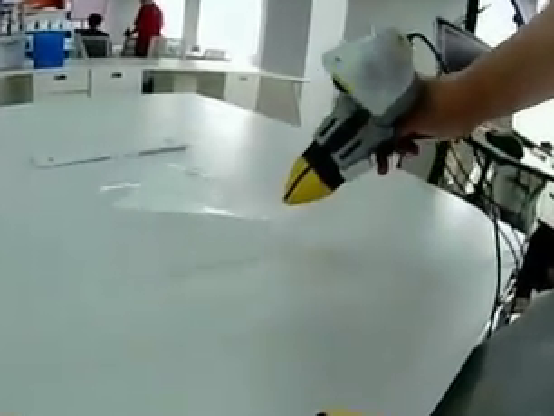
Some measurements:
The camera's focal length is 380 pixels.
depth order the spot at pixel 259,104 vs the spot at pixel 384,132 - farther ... the spot at pixel 259,104
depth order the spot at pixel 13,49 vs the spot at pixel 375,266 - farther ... the spot at pixel 13,49
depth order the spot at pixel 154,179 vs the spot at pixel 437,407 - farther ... the spot at pixel 154,179
